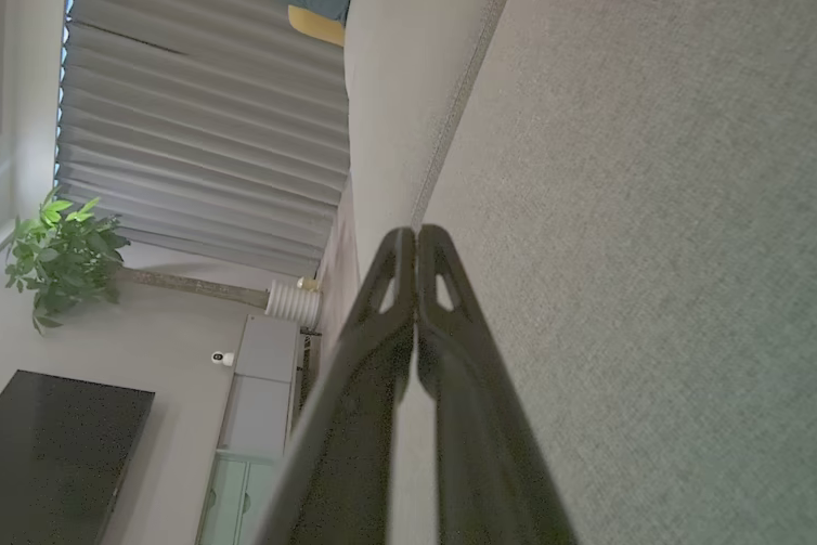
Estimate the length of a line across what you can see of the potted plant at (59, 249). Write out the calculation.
True size ~ 64.2 cm
Opposite edges: (36, 216), (96, 301)
Apparent size = sqrt((96 - 36)**2 + (301 - 216)**2) = 104 px
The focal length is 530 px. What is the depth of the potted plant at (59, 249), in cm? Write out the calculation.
Depth = focal length * true size / apparent size = 530 * 64.2 / 104 = 327.2 cm
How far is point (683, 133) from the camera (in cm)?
18.1
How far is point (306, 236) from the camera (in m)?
4.326
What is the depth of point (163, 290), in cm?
372.5
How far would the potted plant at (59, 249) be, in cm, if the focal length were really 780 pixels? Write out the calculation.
Depth = focal length * true size / apparent size = 780 * 64.2 / 104 = 481.5 cm
